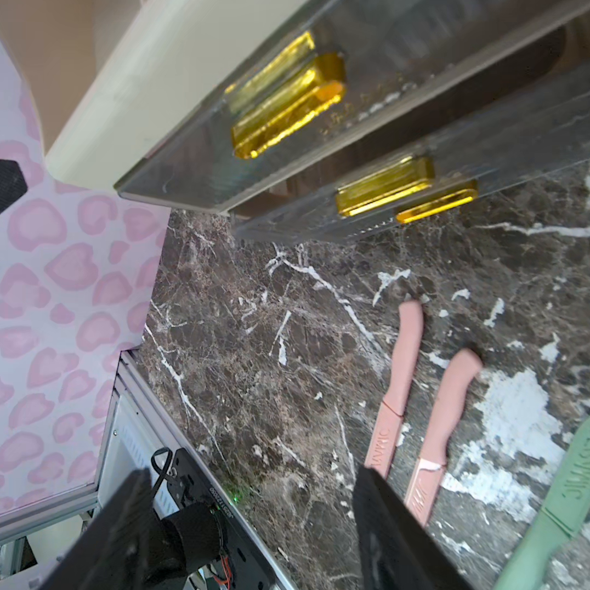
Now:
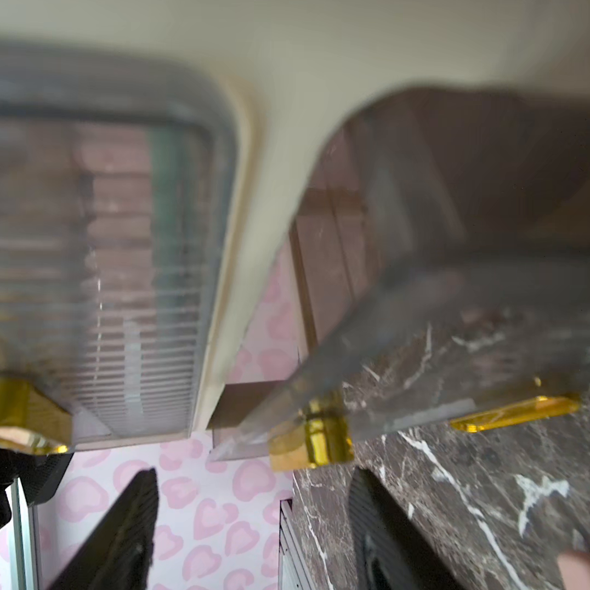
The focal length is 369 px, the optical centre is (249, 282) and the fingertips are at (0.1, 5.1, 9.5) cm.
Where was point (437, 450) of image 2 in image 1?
[321, 270]
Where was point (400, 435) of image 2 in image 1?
[289, 265]
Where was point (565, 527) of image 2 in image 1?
[402, 293]
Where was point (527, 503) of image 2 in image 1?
[382, 287]
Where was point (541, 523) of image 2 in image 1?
[388, 295]
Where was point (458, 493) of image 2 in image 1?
[333, 293]
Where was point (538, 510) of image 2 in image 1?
[388, 289]
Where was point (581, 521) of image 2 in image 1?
[412, 287]
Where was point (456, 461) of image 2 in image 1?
[336, 274]
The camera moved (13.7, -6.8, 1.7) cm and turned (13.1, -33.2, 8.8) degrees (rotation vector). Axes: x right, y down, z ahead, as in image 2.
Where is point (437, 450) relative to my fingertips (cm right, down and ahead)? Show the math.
In image 1: (321, 270)
Lens distortion: small
Corrected for the turn = (321, 270) rotated by (-13.1, 33.2, -8.8) degrees = (617, 333)
Disparity in x = 617 - 437 = 180 px
Pixels from centre = 617 - 249 = 368 px
Depth = (focal length * move right - pixels from centre * move ahead) / disparity = (369 * 13.7 - 368 * 1.7) / 180 = (5055.3 - 625.6) / 180 = 4429.7 / 180 = 24.6 cm
Right of the camera ≈ 12.5 cm
Down from the camera ≈ 10.5 cm
Offset = (right, down, depth) - fingertips = (12.5, 10.5, 24.6) - (0.1, 5.1, 9.5) = (12.4, 5.4, 15.1) cm
Between the fingers? no
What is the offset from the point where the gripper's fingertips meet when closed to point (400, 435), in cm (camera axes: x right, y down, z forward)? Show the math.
In image 1: (289, 265)
Lens distortion: small
Corrected for the turn = (289, 265) rotated by (-13.1, 33.2, -8.8) degrees = (558, 332)
Disparity in x = 558 - 400 = 158 px
Pixels from centre = 558 - 249 = 309 px
Depth = (focal length * move right - pixels from centre * move ahead) / disparity = (369 * 13.7 - 309 * 1.7) / 158 = (5055.3 - 525.3) / 158 = 4530 / 158 = 28.7 cm
Right of the camera ≈ 11.8 cm
Down from the camera ≈ 11.1 cm
Offset = (right, down, depth) - fingertips = (11.8, 11.1, 28.7) - (0.1, 5.1, 9.5) = (11.7, 6.0, 19.2) cm
Between the fingers? no
